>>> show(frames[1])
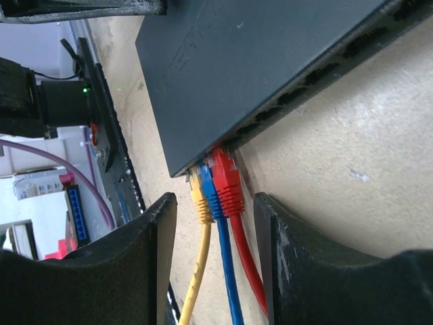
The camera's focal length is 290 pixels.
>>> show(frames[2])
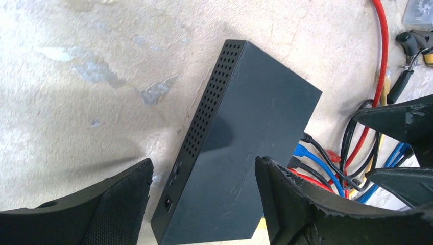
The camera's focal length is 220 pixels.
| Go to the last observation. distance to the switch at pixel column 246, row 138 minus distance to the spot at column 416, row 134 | -0.068 meters. |
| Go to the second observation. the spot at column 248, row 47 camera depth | 0.142 meters. |
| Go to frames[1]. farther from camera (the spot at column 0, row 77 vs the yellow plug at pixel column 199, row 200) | The spot at column 0, row 77. |
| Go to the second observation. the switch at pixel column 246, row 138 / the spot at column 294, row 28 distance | 0.105 meters. |
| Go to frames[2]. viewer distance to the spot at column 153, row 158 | 0.160 meters. |
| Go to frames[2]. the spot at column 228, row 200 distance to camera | 0.180 meters. |
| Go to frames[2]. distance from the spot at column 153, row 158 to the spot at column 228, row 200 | 0.070 meters. |
